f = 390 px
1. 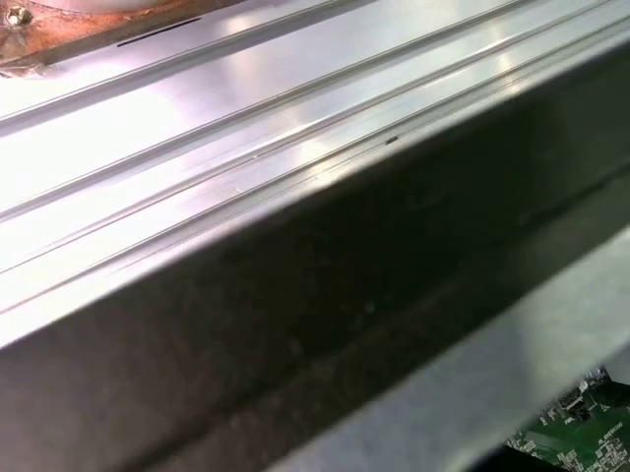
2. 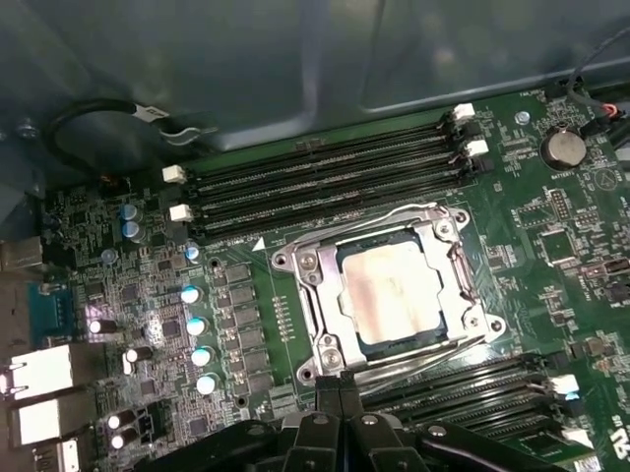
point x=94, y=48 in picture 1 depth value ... 18.6 centimetres.
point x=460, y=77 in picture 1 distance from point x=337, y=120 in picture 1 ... 7.9 centimetres.
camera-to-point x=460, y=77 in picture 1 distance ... 22.0 centimetres.
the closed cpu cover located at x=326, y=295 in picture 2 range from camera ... 18.4 centimetres.
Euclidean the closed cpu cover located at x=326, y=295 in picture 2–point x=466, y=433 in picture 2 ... 9.3 centimetres.
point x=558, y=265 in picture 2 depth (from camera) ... 19.6 centimetres.
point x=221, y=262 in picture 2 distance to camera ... 19.2 centimetres.
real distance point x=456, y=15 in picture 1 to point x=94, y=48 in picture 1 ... 19.9 centimetres.
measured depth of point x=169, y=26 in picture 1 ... 19.6 centimetres.
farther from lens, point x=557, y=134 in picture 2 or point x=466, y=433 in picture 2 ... Point x=557, y=134 in picture 2.
